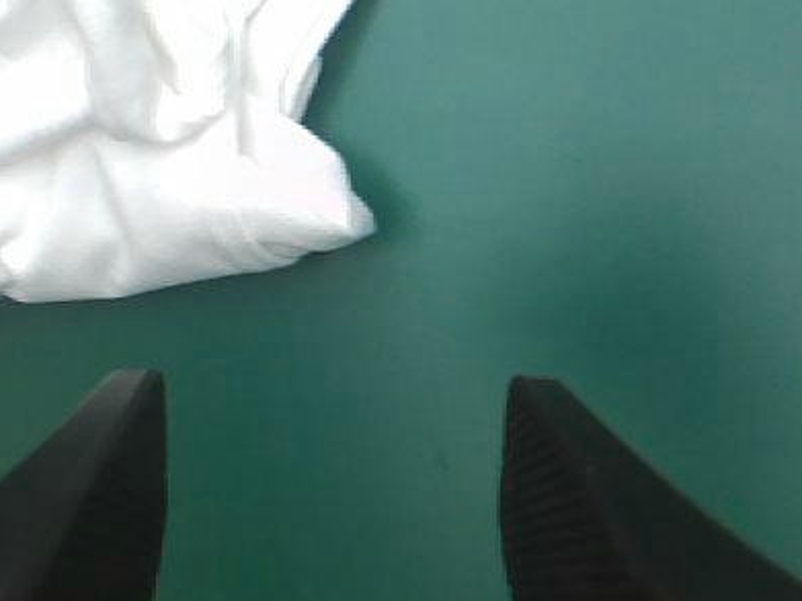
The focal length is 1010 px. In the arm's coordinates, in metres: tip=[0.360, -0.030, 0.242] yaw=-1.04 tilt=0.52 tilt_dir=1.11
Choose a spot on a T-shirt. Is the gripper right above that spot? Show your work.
T-shirt: pixel (39, 128)
Where the gripper would land: (500, 337)
Offset right in the picture ~ -0.138 m
Offset up in the picture ~ 0.058 m
Picture right, in the arm's axes = (cos(yaw), sin(yaw)) = (cos(-1.04), sin(-1.04)) = (0.506, -0.862)
Picture up, in the arm's axes = (-sin(yaw), cos(yaw)) = (0.862, 0.506)
Move = offset right * picture right + offset up * picture up = -0.138 * (0.506, -0.862) + 0.058 * (0.862, 0.506) = (-0.020, 0.148) m
Target = tip + move = (0.360, -0.030) + (-0.020, 0.148) = (0.340, 0.118) m
Length of the move = sqrt((-0.020)**2 + 0.148**2) = 0.149 m
Lined up (within 0.02 m)? 0.149 >= 0.02, so no
